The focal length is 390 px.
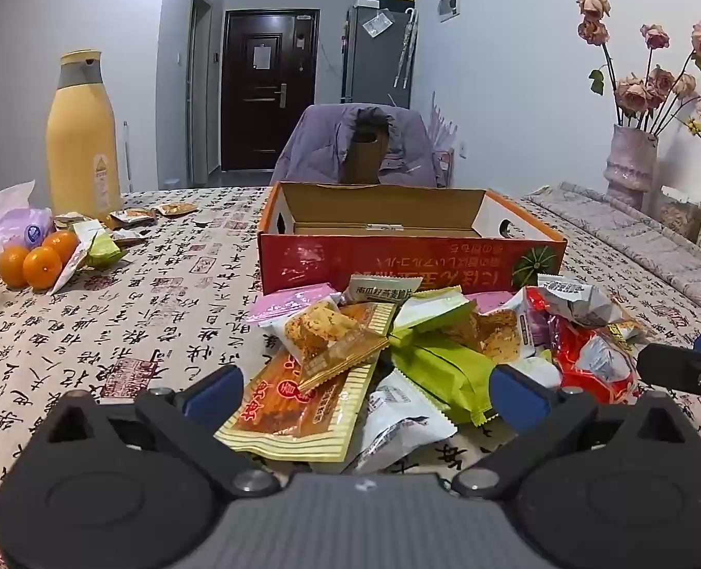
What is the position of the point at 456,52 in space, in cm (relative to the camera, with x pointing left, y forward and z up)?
(-62.7, 196.9, 140.0)

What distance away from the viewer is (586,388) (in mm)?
211

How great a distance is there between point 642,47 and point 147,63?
2838mm

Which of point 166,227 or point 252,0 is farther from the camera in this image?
point 252,0

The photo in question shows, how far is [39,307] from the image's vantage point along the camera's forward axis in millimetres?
320

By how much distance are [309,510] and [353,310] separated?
0.250m

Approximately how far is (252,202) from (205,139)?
12.350 feet

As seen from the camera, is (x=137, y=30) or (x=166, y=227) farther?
(x=137, y=30)

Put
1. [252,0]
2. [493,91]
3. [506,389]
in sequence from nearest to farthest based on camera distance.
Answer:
1. [506,389]
2. [493,91]
3. [252,0]

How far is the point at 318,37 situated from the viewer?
4.050 m

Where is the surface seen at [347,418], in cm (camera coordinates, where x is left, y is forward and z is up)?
(0.2, 19.6, -7.1)

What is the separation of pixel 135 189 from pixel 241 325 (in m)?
2.784

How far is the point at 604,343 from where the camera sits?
0.235 meters

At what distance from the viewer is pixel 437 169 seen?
54.79 inches

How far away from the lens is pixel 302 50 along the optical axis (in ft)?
13.531

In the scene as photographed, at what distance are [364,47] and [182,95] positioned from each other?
1.648m

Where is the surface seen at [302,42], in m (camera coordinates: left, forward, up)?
(0.627, 4.069, 2.974)

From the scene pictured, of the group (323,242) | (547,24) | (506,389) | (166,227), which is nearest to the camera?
(506,389)

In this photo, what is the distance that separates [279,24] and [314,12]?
1.473 ft

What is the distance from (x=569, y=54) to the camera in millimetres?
1021

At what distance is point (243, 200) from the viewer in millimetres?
701

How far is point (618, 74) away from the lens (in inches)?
31.87
